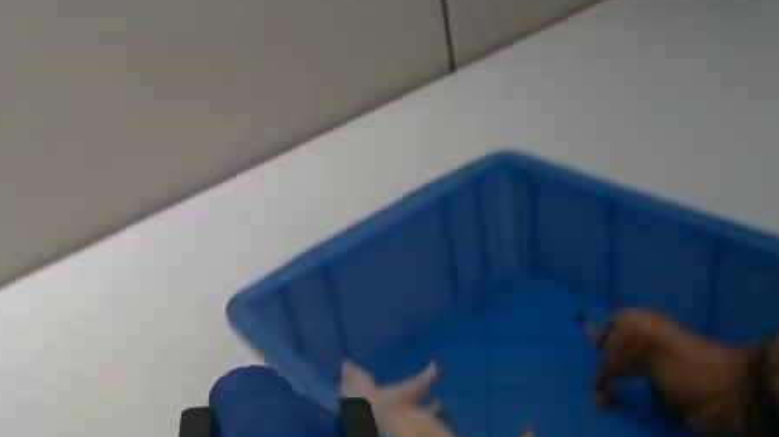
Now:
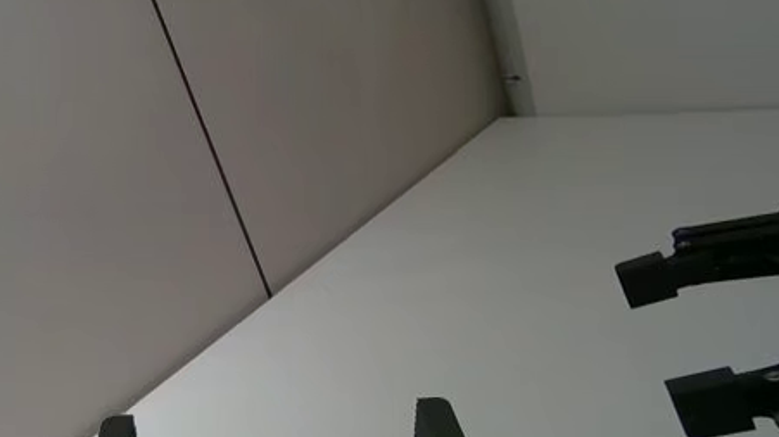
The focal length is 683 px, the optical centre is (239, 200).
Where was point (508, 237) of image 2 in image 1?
[731, 38]
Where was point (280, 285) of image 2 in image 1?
[465, 62]
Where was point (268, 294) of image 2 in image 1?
[451, 68]
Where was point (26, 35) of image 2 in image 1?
out of view
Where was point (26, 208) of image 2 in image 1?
out of view
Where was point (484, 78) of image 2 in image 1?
out of view
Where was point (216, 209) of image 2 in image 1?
out of view
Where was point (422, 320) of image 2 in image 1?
[619, 98]
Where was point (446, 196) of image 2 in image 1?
[662, 1]
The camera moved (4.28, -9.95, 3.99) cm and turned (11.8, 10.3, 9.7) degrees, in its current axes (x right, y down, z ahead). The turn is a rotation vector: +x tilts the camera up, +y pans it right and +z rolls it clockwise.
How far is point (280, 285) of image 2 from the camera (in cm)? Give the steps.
Match in image 1: (465, 62)
Lens distortion: small
Without the rotation = (465, 62) rotated by (-11.8, -10.3, -9.7) degrees = (319, 183)
Shift in y = 183 − 285 = -102 px
Pixels from centre = 183 − 200 = -17 px
Depth = (focal length × move down − pixels from centre × move ahead) ÷ shift = (683 × (-9.95) − (-17) × 3.99) ÷ (-102) = (-6795.85 − (-67.83)) ÷ (-102) = -6728.02 ÷ (-102) = 66.0 cm
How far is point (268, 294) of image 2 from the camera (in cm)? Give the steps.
Match in image 1: (451, 68)
Lens distortion: small
Without the rotation = (451, 68) rotated by (-11.8, -10.3, -9.7) degrees = (307, 190)
Shift in y = 190 − 294 = -104 px
Pixels from centre = 190 − 200 = -10 px
Depth = (focal length × move down − pixels from centre × move ahead) ÷ shift = (683 × (-9.95) − (-10) × 3.99) ÷ (-104) = (-6795.85 − (-39.9)) ÷ (-104) = -6755.95 ÷ (-104) = 65.0 cm
